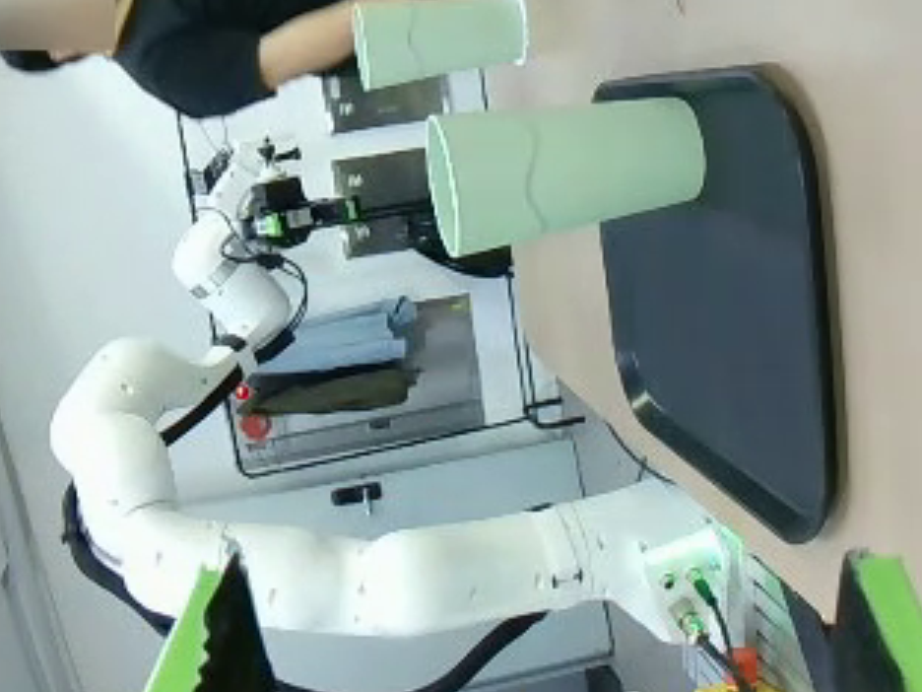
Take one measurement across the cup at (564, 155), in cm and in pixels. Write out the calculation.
Actual size ≈ 6.8 cm
Opposite edges: (557, 111), (576, 225)
Size in pixels = √((576 − 557)² + (225 − 111)²) = 116 px
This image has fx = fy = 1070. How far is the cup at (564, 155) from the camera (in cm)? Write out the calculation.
Distance from the camera = focal length × actual size / size in pixels = 1070 × 6.8 / 116 = 62.7 cm
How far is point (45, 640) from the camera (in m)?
4.127
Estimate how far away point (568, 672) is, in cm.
498.6
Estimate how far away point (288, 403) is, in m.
4.265
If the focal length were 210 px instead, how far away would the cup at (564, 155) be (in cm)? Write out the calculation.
Distance from the camera = focal length × actual size / size in pixels = 210 × 6.8 / 116 = 12.3 cm
